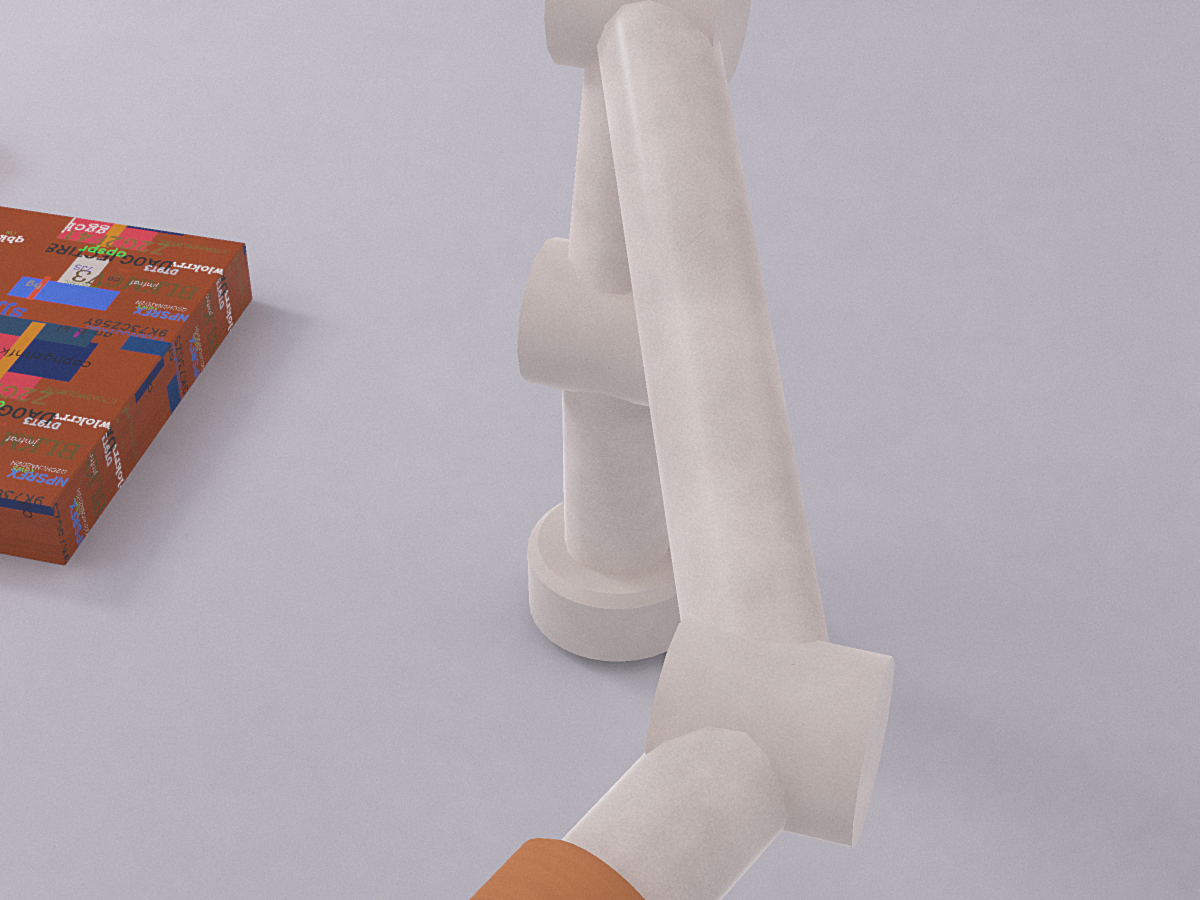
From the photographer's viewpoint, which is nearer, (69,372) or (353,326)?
(69,372)

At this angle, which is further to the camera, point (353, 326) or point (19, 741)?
point (353, 326)

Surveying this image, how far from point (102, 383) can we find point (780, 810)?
436 millimetres

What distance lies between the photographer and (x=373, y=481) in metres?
0.869

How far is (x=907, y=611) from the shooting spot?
2.646 feet

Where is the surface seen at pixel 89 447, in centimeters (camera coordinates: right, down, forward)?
(-20.6, -0.1, 83.5)

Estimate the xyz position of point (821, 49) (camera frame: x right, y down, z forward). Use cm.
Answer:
(12.5, -22.6, 116.7)

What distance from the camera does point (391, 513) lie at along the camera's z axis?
853 mm

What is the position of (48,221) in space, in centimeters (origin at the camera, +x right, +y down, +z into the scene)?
(-25.8, -10.7, 96.7)

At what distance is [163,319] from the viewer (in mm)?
905

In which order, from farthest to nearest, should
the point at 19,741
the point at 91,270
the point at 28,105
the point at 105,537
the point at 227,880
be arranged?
1. the point at 28,105
2. the point at 91,270
3. the point at 105,537
4. the point at 19,741
5. the point at 227,880

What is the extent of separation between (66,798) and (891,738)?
0.974 ft

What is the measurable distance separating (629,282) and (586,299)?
1.6 centimetres

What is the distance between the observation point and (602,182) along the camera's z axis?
688 mm

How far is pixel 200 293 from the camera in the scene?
3.021 ft

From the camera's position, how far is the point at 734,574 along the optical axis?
56.2 centimetres

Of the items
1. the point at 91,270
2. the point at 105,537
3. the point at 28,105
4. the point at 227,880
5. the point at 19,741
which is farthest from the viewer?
the point at 28,105

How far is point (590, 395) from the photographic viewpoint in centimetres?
72.2

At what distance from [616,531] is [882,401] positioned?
201mm

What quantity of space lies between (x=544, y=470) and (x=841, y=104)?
34.8cm

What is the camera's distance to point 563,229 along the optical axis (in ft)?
3.351

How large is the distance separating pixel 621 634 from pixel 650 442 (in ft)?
0.263

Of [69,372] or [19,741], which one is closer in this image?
[19,741]
